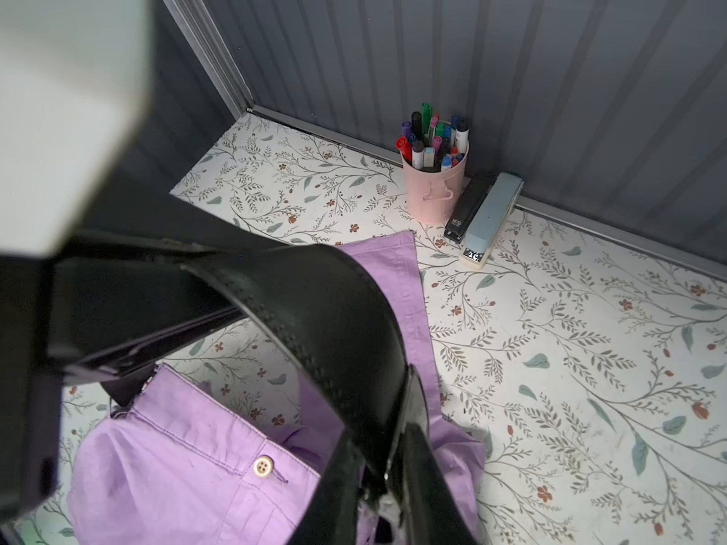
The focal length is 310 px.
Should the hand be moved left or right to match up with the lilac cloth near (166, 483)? That's left.
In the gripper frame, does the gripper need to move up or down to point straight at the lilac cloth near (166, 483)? You'd move down.
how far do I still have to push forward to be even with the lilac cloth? The lilac cloth: 84 mm.
